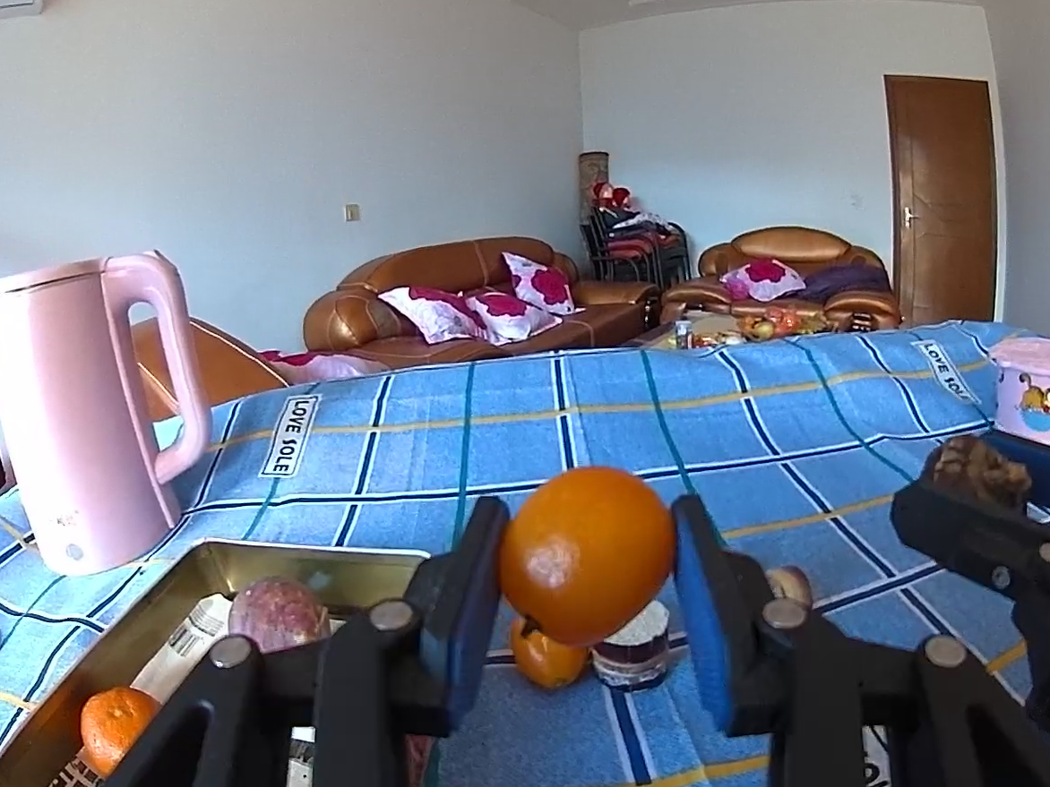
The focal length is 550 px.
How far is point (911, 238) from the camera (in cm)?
361.2
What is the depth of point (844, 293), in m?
3.166
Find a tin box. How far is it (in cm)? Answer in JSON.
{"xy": [184, 620], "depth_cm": 20.9}
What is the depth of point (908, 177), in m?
3.504
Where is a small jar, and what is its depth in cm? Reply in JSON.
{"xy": [630, 646], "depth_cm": 19.5}
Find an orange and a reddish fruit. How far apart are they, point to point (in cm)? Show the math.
Orange: at (589, 552), depth ≈ 10.0 cm
Reddish fruit: at (279, 612), depth ≈ 19.1 cm
Difference in the image plane ≈ 14.9 cm
Depth difference = 19.1 − 10.0 = 9.1 cm
Distance = √(difference in the image plane² + depth difference²) = √(14.9² + 9.1²) = 17.5 cm
